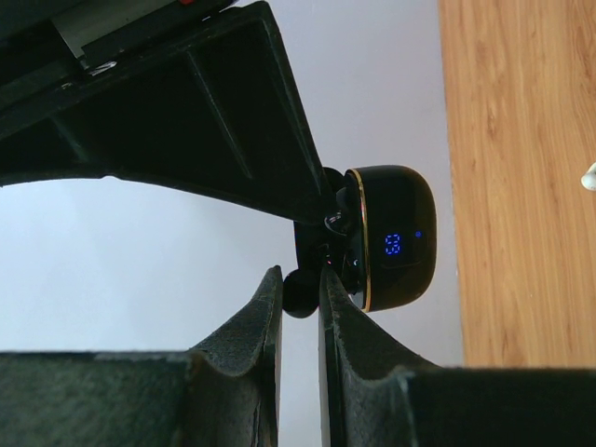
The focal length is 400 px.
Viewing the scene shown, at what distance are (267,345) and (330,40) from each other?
746 mm

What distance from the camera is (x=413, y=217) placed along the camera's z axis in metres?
0.141

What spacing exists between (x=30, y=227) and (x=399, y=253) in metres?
0.688

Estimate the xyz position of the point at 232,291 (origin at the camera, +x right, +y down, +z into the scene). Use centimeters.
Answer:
(-10.4, 10.8, 64.2)

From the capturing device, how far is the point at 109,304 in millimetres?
633

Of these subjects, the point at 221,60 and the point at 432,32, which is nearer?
the point at 221,60

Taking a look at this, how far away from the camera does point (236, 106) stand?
0.126 m

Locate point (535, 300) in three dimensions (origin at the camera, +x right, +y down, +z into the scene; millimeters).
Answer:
(266, 86, 440)

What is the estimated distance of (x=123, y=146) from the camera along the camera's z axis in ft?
0.388

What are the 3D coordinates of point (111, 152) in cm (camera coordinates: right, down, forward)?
(-5.3, -2.0, 11.6)

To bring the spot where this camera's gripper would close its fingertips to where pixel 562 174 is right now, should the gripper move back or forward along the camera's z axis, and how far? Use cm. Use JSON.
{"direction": "forward", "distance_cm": 24.5}

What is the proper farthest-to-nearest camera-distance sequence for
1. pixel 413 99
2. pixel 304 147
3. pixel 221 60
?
1. pixel 413 99
2. pixel 304 147
3. pixel 221 60

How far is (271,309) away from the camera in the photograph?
100 millimetres

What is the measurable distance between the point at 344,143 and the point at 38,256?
0.529 m

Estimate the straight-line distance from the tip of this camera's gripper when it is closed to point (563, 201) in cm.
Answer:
36.2

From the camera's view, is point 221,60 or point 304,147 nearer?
point 221,60

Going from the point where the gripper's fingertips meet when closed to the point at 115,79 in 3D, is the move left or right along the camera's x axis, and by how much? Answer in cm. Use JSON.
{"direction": "left", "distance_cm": 4.9}

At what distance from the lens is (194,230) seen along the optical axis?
0.655 meters

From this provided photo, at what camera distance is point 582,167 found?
1.201ft

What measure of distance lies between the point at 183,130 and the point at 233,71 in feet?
0.077

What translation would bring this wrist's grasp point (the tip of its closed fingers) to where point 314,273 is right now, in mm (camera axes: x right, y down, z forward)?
(4, 0, 4)

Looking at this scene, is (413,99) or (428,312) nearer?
(428,312)

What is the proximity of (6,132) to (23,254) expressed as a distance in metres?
0.657

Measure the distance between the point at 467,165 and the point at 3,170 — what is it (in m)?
0.623

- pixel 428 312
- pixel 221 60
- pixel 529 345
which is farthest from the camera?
pixel 428 312

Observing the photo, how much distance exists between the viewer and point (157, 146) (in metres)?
0.124

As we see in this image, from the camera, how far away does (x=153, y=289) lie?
63.9cm
